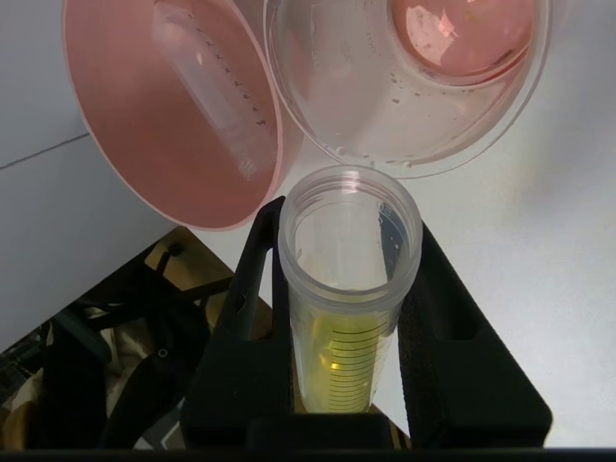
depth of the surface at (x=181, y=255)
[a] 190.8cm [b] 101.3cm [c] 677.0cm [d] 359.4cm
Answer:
[a] 190.8cm
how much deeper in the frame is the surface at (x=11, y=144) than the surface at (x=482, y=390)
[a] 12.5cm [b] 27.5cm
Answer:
[b] 27.5cm
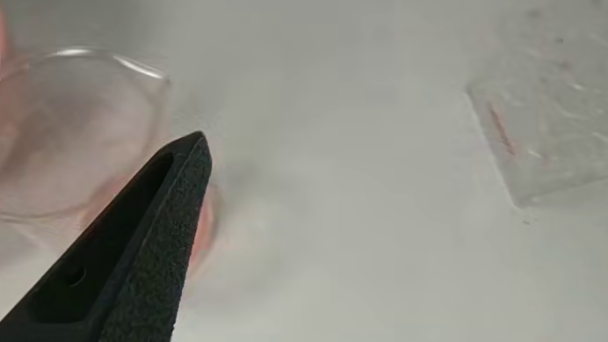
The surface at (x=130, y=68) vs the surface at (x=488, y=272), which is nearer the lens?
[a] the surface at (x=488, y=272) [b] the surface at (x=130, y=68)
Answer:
[a] the surface at (x=488, y=272)
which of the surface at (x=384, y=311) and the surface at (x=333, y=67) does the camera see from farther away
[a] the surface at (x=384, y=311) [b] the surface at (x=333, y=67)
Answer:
[b] the surface at (x=333, y=67)
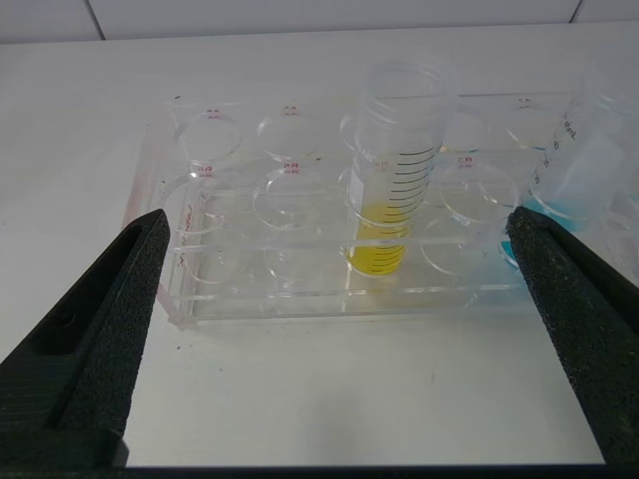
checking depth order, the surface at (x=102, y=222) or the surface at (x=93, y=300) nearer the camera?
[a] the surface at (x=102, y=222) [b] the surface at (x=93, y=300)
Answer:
[b] the surface at (x=93, y=300)
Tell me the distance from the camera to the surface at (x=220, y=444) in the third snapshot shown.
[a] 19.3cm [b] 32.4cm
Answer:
[a] 19.3cm
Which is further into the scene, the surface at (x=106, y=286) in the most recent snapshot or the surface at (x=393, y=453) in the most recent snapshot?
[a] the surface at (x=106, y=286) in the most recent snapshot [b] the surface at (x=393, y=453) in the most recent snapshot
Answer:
[b] the surface at (x=393, y=453) in the most recent snapshot
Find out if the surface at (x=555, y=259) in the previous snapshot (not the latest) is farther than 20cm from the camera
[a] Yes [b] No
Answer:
[a] Yes
